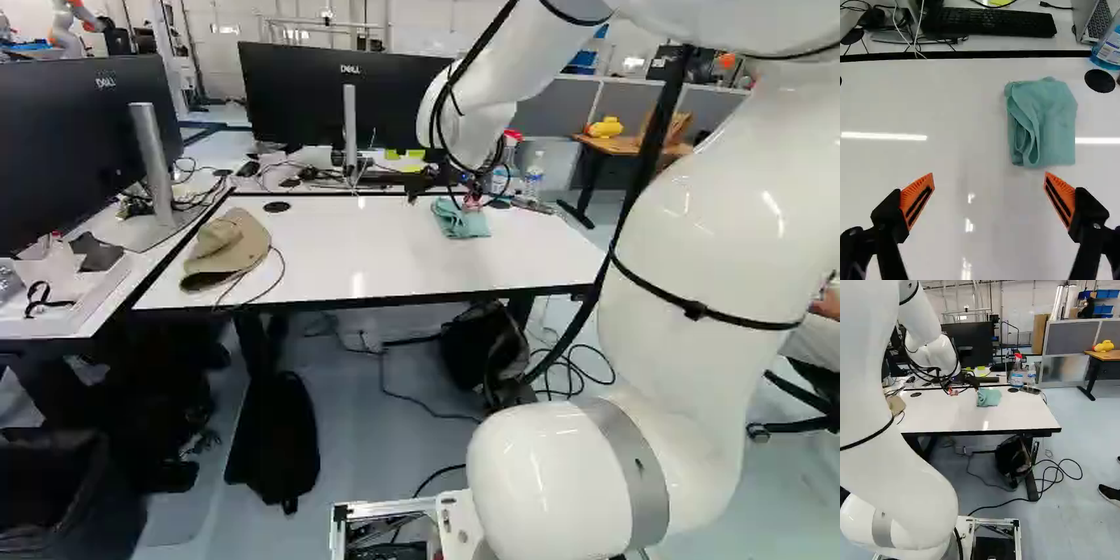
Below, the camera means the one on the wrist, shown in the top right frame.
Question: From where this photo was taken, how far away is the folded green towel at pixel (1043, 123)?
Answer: 33.1 centimetres

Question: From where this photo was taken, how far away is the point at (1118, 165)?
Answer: 30.7 centimetres

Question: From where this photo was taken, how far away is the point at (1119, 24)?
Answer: 32.6 centimetres

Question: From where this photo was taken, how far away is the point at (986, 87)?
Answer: 41.2 centimetres

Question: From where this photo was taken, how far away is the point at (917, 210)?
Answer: 14.6 centimetres

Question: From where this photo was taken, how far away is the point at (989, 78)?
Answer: 42.4 centimetres

